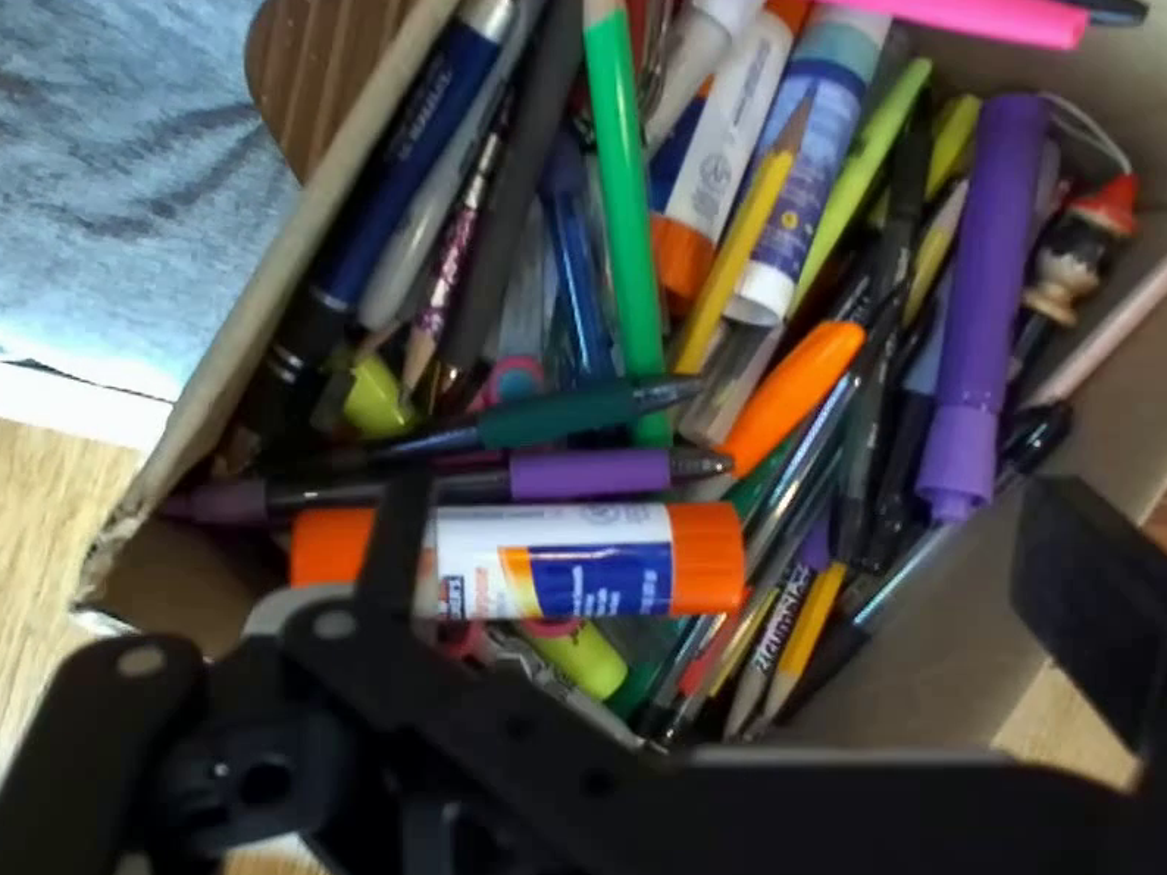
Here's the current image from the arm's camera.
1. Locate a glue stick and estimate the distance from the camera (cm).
565,559, 24.8 centimeters
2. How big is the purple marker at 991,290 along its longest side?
12.0 centimeters
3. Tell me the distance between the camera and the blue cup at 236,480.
can't see any blue cup
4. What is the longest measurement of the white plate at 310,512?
not visible
